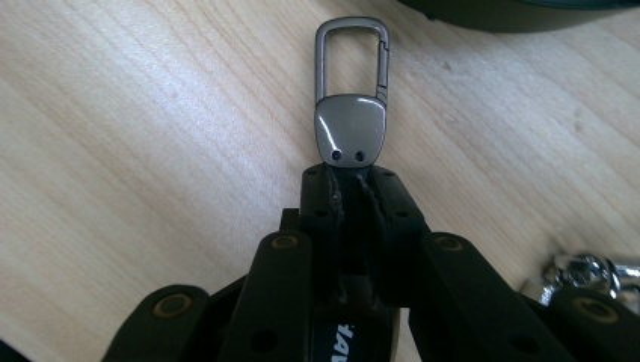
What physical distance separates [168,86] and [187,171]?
0.028m

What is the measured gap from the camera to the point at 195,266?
0.122 m

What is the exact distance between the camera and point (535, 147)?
106mm

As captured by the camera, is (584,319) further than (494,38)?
No

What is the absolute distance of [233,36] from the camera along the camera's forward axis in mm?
102

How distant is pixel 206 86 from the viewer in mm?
106

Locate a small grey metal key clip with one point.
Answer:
[350, 94]

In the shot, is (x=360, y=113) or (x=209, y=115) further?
(x=209, y=115)

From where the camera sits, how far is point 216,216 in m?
0.117

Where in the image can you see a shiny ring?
[593, 272]

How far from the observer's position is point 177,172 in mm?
114

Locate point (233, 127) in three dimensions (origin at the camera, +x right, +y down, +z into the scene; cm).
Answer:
(-2.9, -1.8, 10.9)

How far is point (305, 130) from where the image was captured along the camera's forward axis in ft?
0.355

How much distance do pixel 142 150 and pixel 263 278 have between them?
77 millimetres

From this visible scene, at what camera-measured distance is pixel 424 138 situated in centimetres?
10.7

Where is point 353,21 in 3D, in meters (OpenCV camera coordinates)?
(0.008, -0.038, 0.078)

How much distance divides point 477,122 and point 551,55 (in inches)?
1.13

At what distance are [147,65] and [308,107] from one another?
0.054m

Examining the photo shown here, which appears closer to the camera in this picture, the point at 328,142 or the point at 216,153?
the point at 328,142
